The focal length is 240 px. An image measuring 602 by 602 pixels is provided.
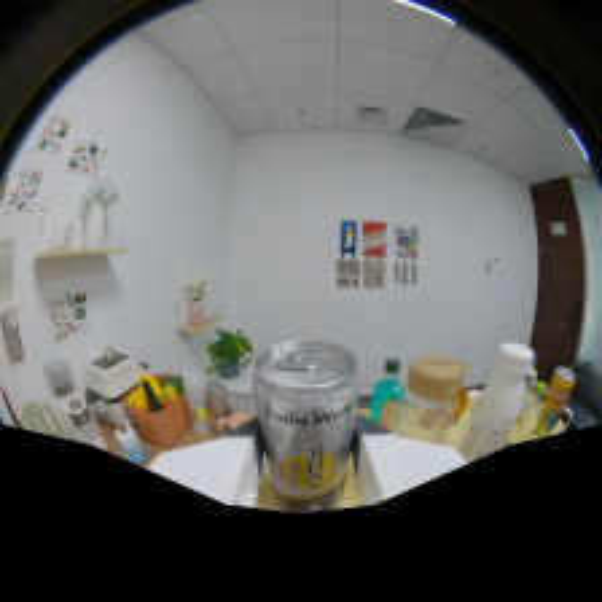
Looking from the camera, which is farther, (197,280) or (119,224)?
(197,280)

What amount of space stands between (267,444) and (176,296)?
4.303 feet

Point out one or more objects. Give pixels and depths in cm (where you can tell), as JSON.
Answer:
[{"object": "potted plant", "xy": [229, 353], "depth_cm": 133.2}, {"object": "green-capped bottle", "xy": [388, 391], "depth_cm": 24.3}, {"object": "tan-lidded jar", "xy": [436, 393], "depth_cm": 12.4}, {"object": "tall white bottle", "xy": [501, 396]}, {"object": "soda can", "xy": [307, 423], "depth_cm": 9.2}, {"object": "orange basket", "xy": [159, 409], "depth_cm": 51.7}]

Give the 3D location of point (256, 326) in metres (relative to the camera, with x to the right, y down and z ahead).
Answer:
(-0.396, 0.213, 2.059)

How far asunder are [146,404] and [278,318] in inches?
60.46

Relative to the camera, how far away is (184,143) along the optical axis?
102.0 centimetres

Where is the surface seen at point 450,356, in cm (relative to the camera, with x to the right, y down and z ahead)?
(146.5, 52.6, 193.3)

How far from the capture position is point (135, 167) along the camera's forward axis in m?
0.70

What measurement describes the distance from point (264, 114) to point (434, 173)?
62.70 inches

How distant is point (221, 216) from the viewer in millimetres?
1746

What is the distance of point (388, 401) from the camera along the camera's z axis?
0.786 ft

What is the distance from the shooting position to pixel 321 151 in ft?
5.75

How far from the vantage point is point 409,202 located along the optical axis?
175.3 cm

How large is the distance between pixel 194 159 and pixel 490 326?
9.750ft

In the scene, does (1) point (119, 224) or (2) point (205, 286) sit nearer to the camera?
(1) point (119, 224)

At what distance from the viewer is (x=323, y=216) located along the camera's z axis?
72.80 inches

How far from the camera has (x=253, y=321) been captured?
6.731ft
